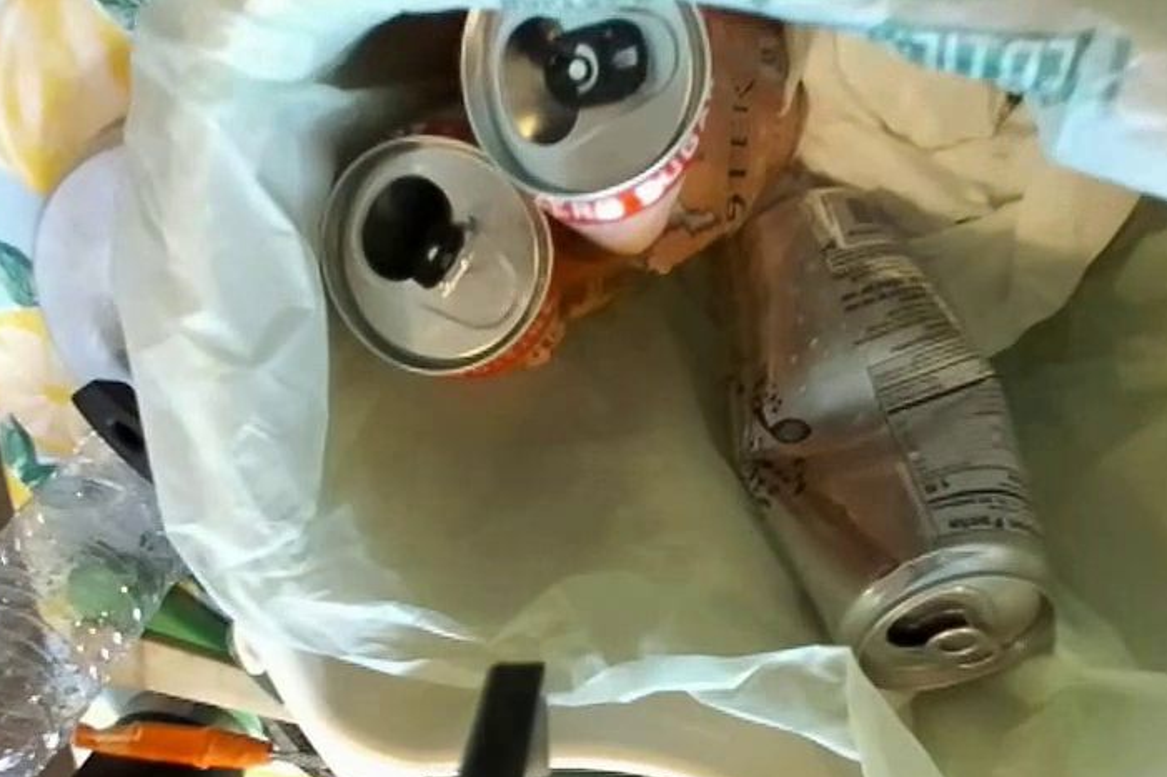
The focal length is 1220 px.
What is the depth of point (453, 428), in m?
0.32
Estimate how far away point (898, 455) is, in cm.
32.0
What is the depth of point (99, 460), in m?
0.50
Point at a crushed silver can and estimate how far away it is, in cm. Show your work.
Pixel: (879, 463)
Edge pixels: (746, 483), (1005, 397)
Apparent span = sqrt((1005 - 746)^2 + (483 - 397)^2) = 273 px
True span ≈ 7.4 cm
Distance from the camera = focal length * true span / apparent span = 1220 * 7.4 / 273 = 33.1 cm
